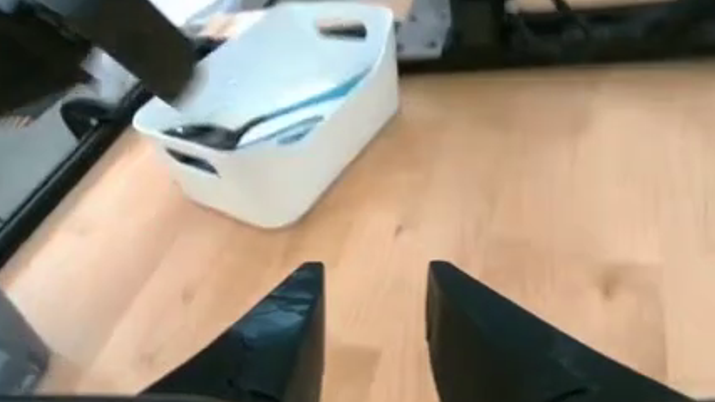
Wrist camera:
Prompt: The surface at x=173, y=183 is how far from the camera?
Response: I'd estimate 478 millimeters.

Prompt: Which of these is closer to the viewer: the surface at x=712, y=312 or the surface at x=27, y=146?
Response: The surface at x=712, y=312 is closer.

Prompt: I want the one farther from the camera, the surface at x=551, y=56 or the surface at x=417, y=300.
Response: The surface at x=551, y=56 is farther.

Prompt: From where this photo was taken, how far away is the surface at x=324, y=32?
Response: Depth: 494 millimeters.

